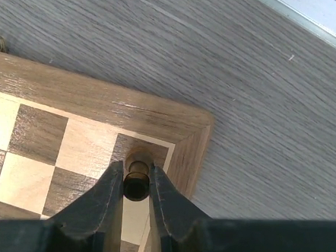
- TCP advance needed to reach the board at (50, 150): 2.3 cm
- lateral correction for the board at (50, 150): left
